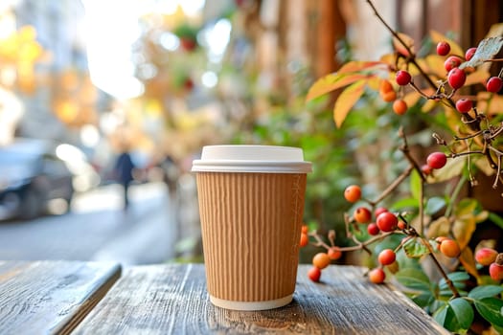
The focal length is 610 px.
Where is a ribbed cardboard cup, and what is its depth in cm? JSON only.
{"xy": [250, 222], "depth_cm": 43.7}
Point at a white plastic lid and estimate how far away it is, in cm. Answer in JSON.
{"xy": [251, 160], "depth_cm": 43.5}
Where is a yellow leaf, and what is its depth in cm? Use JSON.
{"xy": [331, 83], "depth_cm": 49.4}
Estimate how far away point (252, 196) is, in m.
0.43
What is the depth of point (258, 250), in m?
0.44
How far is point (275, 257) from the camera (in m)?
0.44
